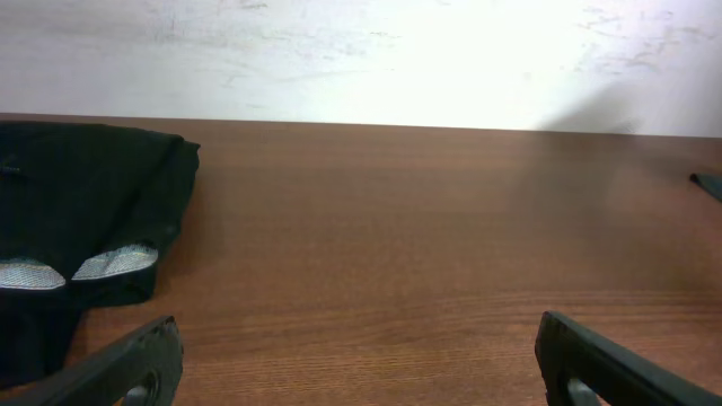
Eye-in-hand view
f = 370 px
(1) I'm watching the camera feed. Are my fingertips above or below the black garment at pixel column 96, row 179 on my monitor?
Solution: below
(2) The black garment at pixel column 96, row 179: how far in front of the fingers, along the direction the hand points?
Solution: 0.222 m
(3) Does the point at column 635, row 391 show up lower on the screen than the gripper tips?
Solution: yes
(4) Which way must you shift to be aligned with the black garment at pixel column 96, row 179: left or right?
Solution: left
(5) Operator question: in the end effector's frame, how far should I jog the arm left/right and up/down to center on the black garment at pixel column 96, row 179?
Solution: 0.231 m left, 0.048 m down
